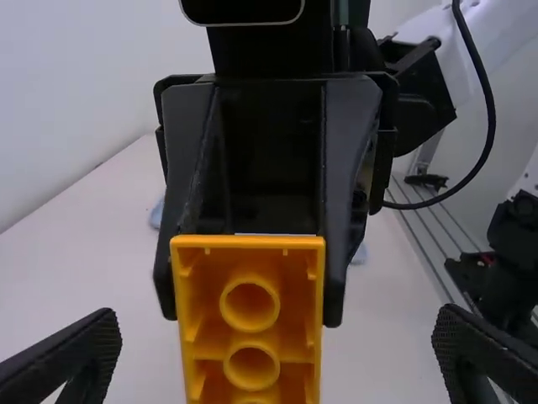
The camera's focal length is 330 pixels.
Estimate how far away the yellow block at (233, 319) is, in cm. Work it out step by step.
Actual size ~ 2.9 cm
Opposite edges: (177, 319), (321, 319)
Apparent size = 321 - 177 = 144 px
Distance from the camera = focal length * actual size / apparent size = 330 * 2.9 / 144 = 6.6 cm
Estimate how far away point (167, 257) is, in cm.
7.2
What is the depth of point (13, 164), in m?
0.503
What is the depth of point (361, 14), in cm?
19.4
